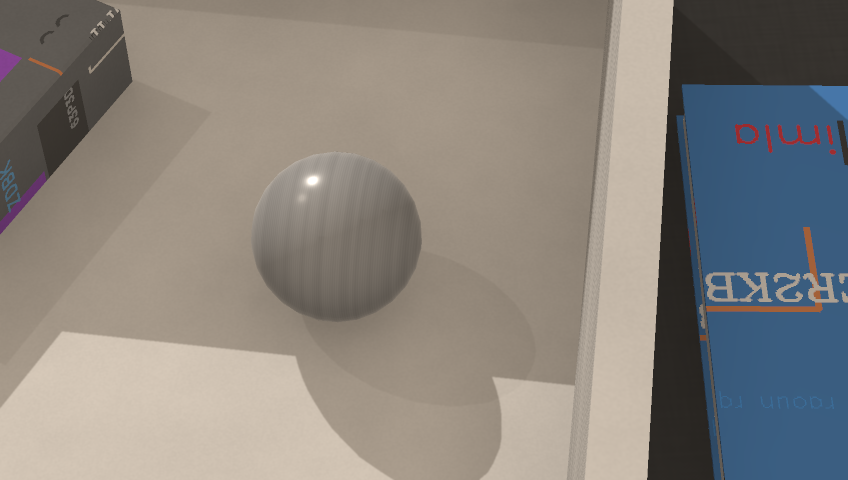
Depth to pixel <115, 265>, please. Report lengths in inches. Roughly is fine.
Approximately 18 inches
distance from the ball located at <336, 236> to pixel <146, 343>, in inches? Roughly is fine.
Approximately 2 inches
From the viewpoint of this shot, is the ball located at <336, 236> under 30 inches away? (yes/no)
Yes
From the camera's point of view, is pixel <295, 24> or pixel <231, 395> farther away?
Pixel <295, 24>
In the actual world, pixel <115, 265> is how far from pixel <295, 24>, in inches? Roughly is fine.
Approximately 4 inches
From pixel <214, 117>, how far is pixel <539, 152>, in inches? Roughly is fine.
Approximately 3 inches
